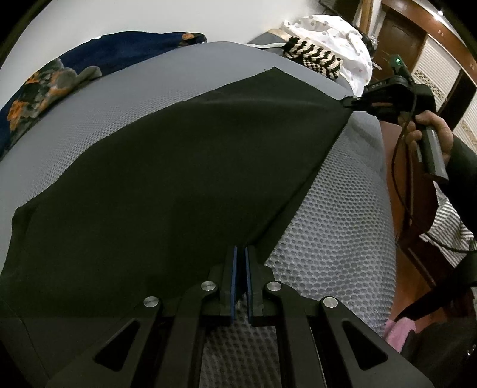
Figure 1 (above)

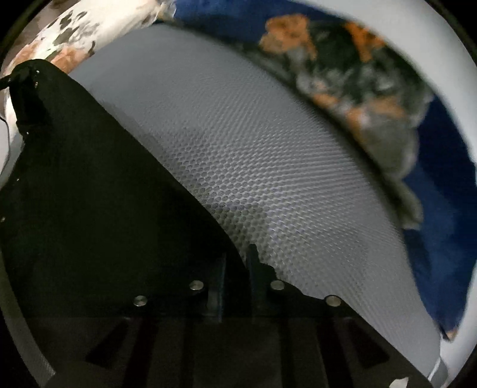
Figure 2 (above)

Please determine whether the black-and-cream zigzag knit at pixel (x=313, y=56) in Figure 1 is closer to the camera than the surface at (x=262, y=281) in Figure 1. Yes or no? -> No.
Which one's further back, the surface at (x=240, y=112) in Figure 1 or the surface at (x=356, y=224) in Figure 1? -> It would be the surface at (x=240, y=112) in Figure 1.
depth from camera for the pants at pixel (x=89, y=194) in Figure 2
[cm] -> About 12.3 cm.
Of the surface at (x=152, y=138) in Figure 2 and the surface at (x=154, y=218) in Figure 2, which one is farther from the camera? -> Farther: the surface at (x=152, y=138) in Figure 2
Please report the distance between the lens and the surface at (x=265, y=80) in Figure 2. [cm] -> Roughly 17.5 cm from the viewpoint.
